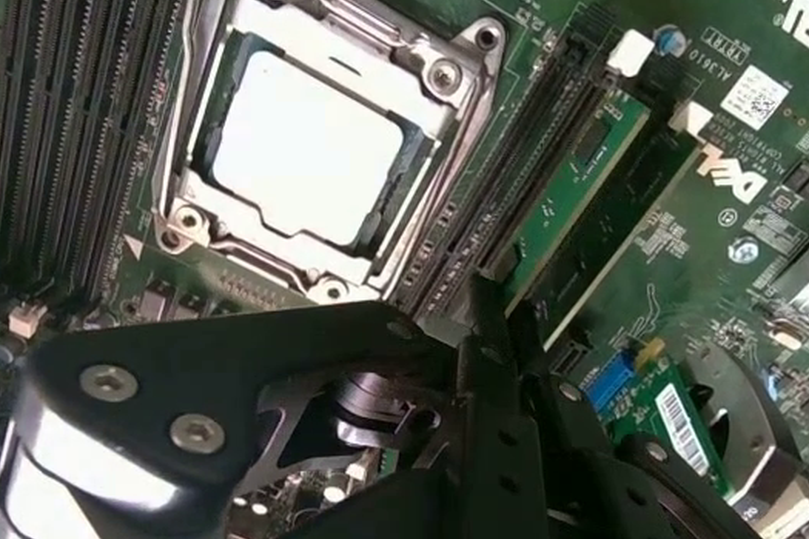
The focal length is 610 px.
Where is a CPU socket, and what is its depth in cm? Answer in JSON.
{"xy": [327, 125], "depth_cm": 15.8}
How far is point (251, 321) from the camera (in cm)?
9.9
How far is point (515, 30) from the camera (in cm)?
15.0
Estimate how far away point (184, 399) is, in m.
0.078
